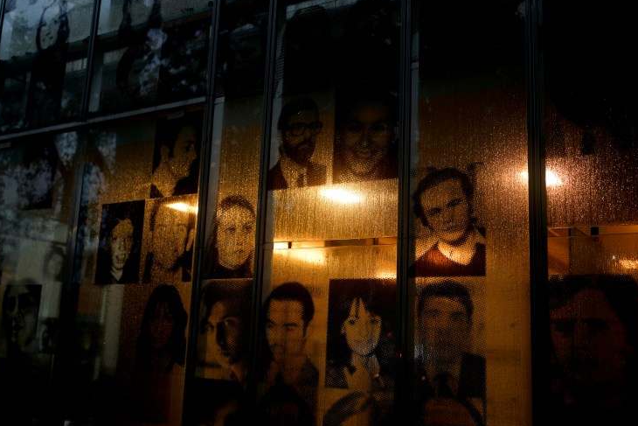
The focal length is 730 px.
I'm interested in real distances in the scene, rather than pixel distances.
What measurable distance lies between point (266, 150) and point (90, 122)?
7.62ft

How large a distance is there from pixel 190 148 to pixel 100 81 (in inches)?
61.9

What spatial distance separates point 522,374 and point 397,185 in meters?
1.75

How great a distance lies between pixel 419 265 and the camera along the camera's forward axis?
5.75m

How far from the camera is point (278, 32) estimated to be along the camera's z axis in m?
6.93

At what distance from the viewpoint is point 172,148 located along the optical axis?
23.5 ft

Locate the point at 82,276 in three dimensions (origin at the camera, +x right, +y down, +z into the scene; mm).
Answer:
(-2407, 650, 7346)

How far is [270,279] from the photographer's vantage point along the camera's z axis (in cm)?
636

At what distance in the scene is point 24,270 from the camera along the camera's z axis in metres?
7.75

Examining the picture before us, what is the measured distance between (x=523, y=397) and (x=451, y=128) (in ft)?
7.04

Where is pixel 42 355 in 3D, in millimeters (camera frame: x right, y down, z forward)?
(-2836, 1461, 7399)

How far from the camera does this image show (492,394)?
209 inches

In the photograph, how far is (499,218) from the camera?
551 cm

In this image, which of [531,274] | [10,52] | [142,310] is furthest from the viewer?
[10,52]

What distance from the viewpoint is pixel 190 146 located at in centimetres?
708

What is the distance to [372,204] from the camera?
603cm

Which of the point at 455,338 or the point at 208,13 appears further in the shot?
the point at 208,13

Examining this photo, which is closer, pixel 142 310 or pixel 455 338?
pixel 455 338

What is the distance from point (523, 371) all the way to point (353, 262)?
157cm

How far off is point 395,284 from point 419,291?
0.21m

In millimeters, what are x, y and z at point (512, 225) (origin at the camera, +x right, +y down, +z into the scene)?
(1442, 91, 5457)

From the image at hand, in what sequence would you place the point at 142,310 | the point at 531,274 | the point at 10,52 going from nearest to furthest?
1. the point at 531,274
2. the point at 142,310
3. the point at 10,52

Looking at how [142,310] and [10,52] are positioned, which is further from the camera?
[10,52]
